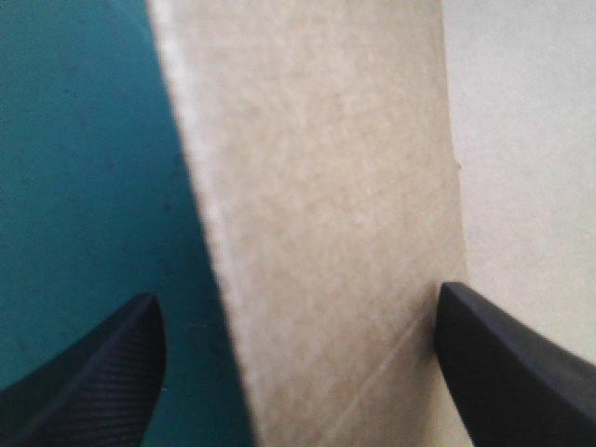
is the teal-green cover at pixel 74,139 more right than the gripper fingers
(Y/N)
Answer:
N
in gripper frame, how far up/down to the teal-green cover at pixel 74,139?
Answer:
Move the gripper 3.2 centimetres up.
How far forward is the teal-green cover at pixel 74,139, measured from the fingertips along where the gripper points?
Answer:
Around 6.8 centimetres forward.
